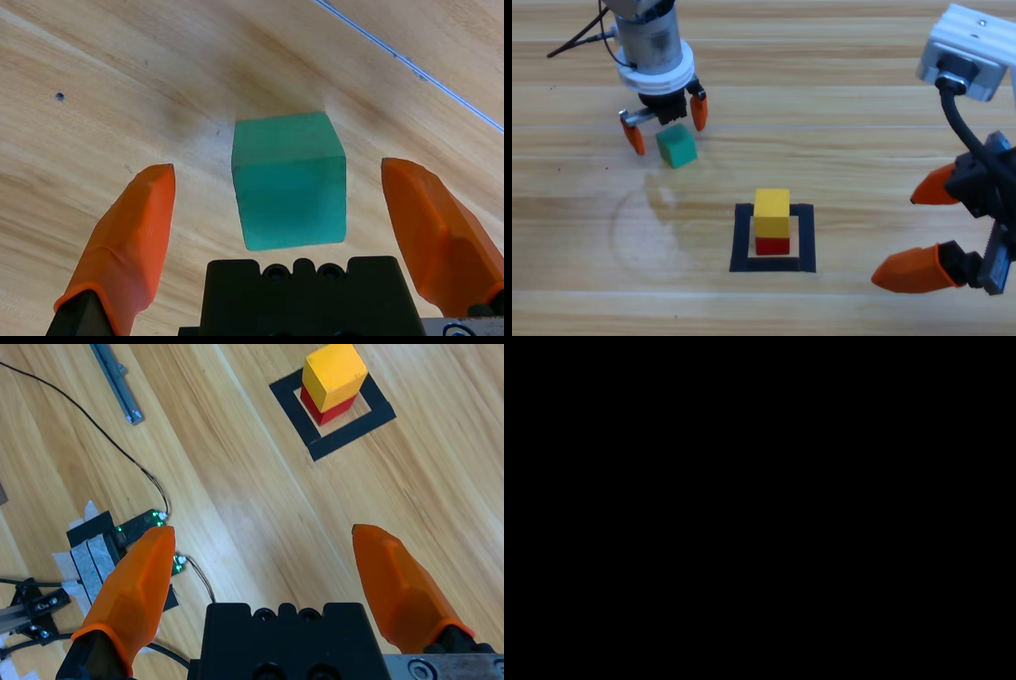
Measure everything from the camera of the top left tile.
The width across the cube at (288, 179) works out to 4 centimeters.
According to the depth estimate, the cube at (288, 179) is 13 centimeters from the camera.
